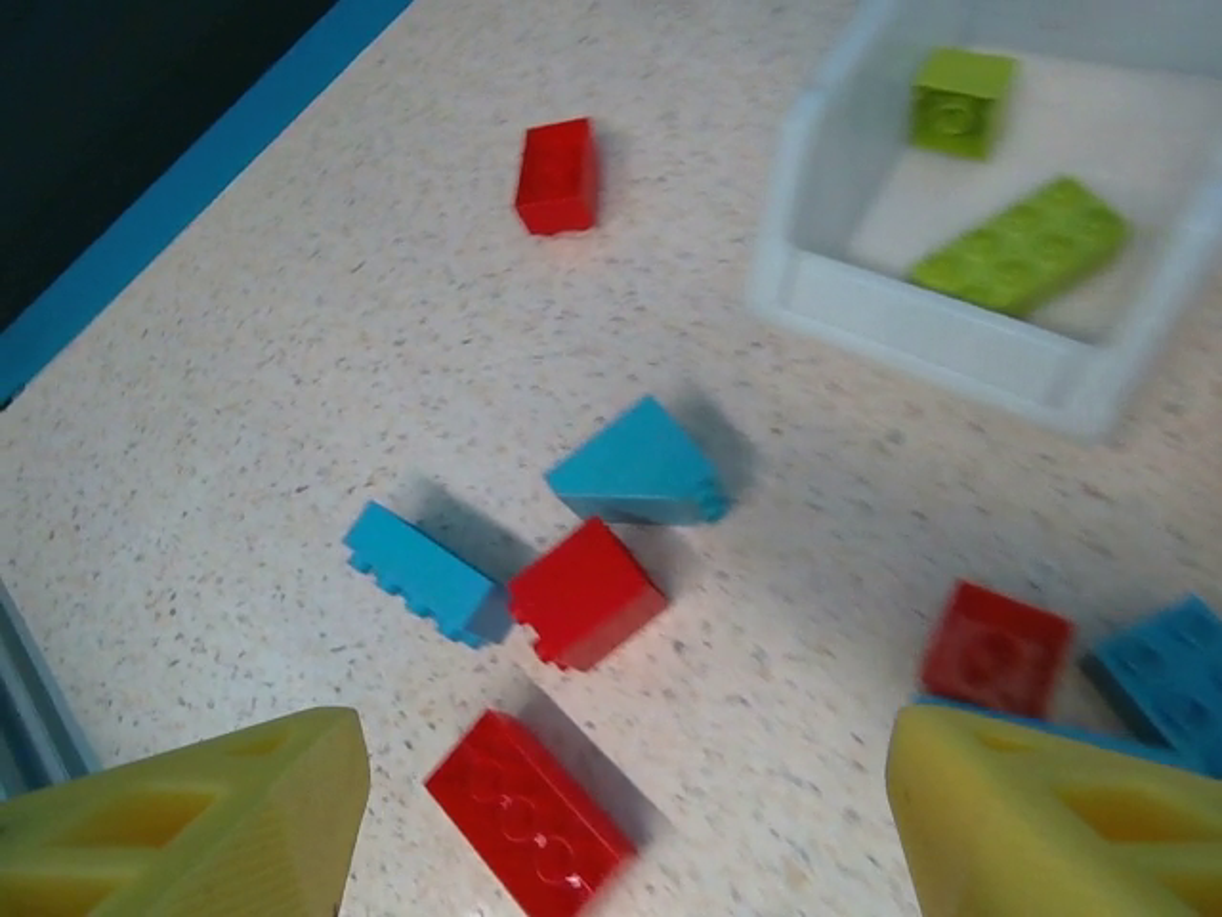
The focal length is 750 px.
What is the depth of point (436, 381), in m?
0.331
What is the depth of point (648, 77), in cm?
36.7
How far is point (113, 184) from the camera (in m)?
0.463
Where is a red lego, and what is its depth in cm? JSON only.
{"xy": [554, 849], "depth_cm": 22.0}
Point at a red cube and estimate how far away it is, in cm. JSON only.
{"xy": [558, 180], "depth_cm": 32.9}
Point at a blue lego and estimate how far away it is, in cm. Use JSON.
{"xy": [638, 472], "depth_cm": 24.9}
